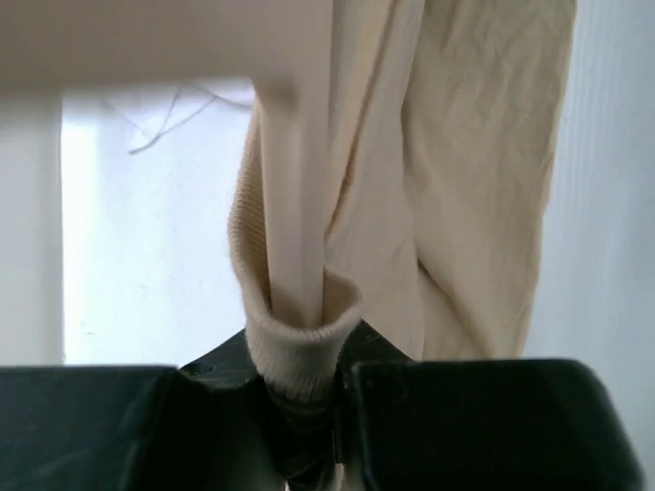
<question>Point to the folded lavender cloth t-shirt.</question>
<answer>This photo doesn't show any folded lavender cloth t-shirt.</answer>
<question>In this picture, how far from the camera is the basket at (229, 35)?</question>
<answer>I can't tell, because I don't see any basket.</answer>
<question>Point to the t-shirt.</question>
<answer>(481, 153)</answer>
